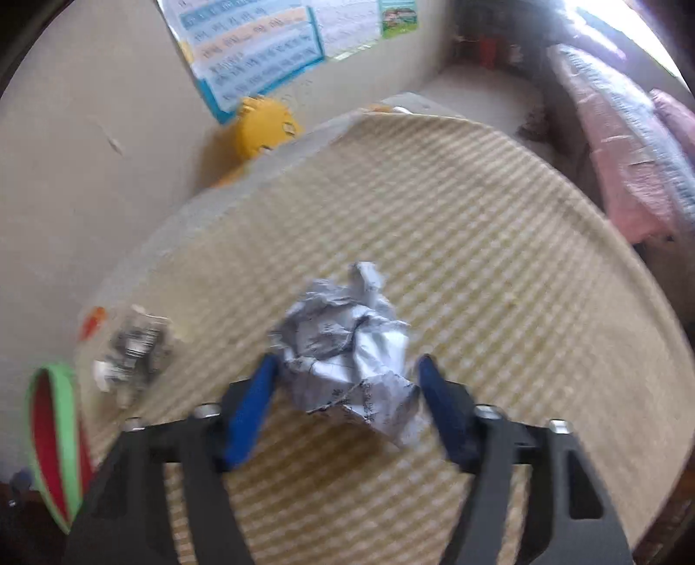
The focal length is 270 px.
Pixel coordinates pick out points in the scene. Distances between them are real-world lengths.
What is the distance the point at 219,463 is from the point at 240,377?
9.6 centimetres

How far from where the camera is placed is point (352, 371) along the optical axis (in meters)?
0.097

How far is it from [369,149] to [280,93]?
0.499m

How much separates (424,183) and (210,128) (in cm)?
47.7

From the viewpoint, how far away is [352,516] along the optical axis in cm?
10.7

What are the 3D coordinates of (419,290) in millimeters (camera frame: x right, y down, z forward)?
(43, -1, 157)

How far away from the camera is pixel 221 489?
4.5 cm

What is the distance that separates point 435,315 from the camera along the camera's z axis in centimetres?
14.8

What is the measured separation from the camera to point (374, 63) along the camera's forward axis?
0.714 meters

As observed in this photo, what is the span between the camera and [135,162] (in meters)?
0.316

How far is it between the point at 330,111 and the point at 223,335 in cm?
78.3

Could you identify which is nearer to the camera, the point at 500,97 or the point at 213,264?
the point at 213,264

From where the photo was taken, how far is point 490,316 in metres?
0.142

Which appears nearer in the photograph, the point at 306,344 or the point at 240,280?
the point at 306,344

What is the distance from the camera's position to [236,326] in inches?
6.55

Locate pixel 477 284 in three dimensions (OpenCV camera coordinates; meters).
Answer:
(0.080, -0.005, 0.151)

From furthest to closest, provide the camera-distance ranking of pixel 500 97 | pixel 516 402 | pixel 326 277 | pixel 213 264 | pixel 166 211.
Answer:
pixel 500 97, pixel 166 211, pixel 213 264, pixel 326 277, pixel 516 402

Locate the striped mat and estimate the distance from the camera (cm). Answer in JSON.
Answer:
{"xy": [478, 242], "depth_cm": 16.3}
